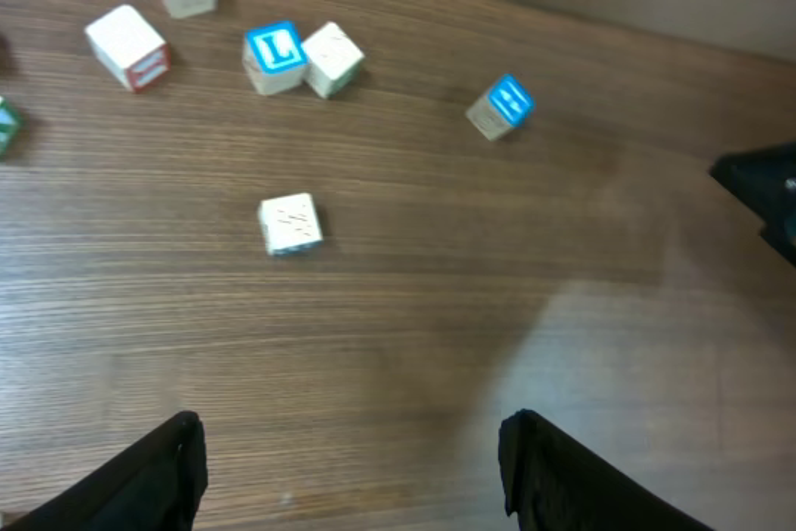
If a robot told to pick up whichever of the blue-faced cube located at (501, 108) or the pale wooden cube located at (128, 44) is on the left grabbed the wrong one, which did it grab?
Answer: The blue-faced cube.
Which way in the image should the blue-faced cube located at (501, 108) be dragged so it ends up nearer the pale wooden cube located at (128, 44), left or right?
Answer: Left.
